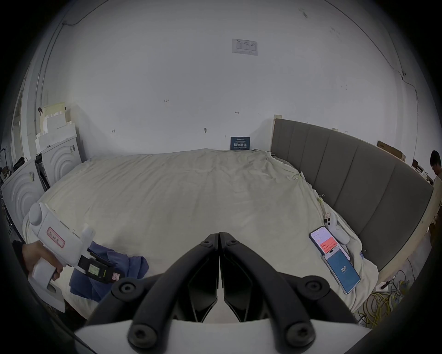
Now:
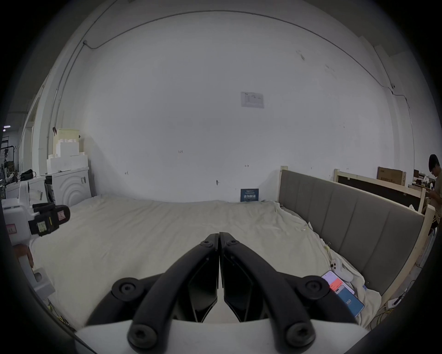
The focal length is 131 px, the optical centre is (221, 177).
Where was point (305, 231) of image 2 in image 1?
[297, 180]
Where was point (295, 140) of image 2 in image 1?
[292, 91]
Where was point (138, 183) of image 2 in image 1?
[126, 139]
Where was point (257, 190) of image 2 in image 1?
[248, 139]
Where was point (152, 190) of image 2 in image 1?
[139, 144]
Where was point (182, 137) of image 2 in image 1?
[168, 85]
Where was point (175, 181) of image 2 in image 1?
[162, 131]
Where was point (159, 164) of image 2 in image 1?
[145, 115]
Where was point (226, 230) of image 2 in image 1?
[210, 174]
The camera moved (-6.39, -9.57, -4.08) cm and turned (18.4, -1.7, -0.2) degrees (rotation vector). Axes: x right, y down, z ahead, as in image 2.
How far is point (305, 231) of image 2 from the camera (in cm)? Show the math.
Same point in image 1: (297, 180)
Lens distortion: too large to triangulate
Depth by eye ≈ 58.5 cm
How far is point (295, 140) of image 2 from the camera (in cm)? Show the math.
Same point in image 1: (292, 91)
Lens distortion: too large to triangulate
Depth by eye ≈ 114.9 cm
